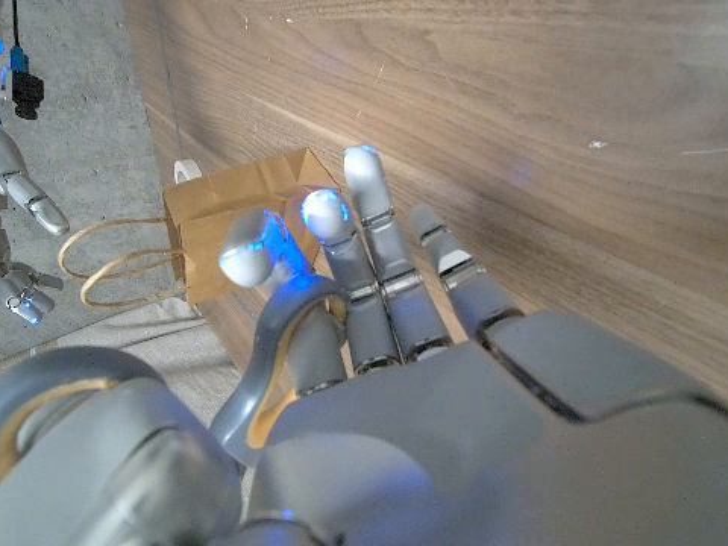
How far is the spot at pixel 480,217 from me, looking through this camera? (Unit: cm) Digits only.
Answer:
23.2
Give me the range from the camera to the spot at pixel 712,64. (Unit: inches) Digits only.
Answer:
5.7
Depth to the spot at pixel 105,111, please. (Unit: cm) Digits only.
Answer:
70.2
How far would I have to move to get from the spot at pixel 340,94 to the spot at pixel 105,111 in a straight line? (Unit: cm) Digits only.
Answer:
71.7
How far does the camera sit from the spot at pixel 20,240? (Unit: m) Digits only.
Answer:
0.687
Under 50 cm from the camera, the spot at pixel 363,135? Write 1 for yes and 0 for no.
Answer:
1
